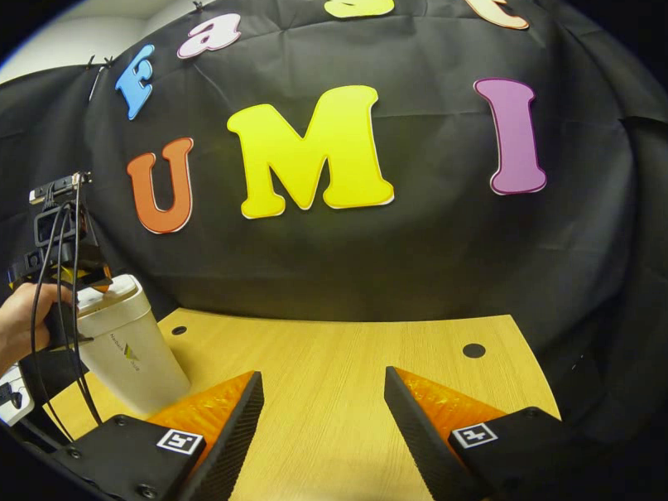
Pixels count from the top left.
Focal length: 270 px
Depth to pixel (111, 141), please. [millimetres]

554 mm

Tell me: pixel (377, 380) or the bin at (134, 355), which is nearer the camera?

the bin at (134, 355)

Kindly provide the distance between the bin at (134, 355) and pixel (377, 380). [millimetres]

474 mm

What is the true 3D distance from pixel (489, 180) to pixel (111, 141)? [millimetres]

1071 mm

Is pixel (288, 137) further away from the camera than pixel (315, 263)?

no

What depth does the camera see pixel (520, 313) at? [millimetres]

568 mm

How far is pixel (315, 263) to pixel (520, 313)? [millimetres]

573 mm

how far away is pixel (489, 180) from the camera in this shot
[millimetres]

462 mm

